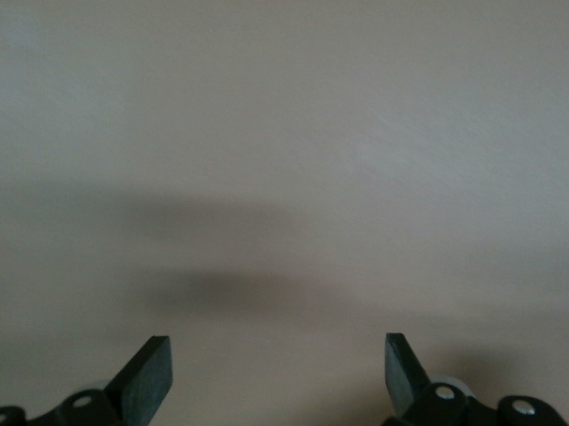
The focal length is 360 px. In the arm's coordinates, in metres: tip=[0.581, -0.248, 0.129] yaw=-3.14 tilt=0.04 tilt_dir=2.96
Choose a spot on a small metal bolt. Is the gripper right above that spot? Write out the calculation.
Small metal bolt: pixel (521, 406)
Where the gripper would land: (284, 263)
Error right in the image ≈ 0.066 m
Error up in the image ≈ 0.015 m (as if seen from straight overhead; perspective puts the point's pixel below the landing spot)
Image right, in the arm's axes = (cos(yaw), sin(yaw)) = (cos(-3.14), sin(-3.14)) = (-1.000, -0.002)
Image up, in the arm's axes = (-sin(yaw), cos(yaw)) = (0.002, -1.000)
Move = error right * image right + error up * image up = 0.066 * (-1.000, -0.002) + 0.015 * (0.002, -1.000) = (-0.066, -0.015) m
Target = tip + move = (0.581, -0.248) + (-0.066, -0.015) = (0.515, -0.263) m
Distance to move = sqrt((-0.066)^2 + (-0.015)^2) = 0.068 m
Lined up (within 0.02 m)? 0.068 >= 0.02, so no
